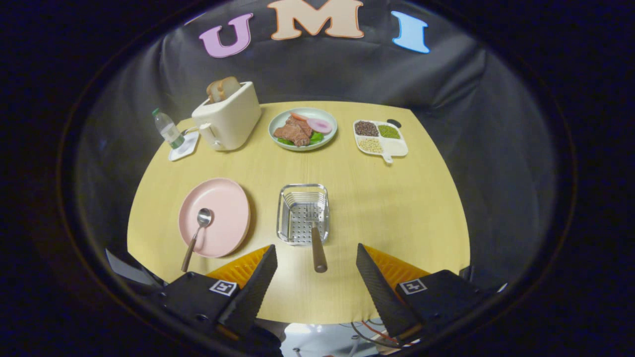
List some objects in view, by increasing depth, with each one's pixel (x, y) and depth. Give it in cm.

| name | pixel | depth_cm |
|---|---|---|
| bread slice | [218, 90] | 30.8 |
| spoon with wooden handle | [204, 216] | 30.8 |
| metal wire basket | [299, 205] | 33.2 |
| pink plate | [228, 203] | 33.9 |
| white toaster | [226, 124] | 34.5 |
| raw meat | [294, 133] | 41.5 |
| white divided tray | [390, 148] | 43.2 |

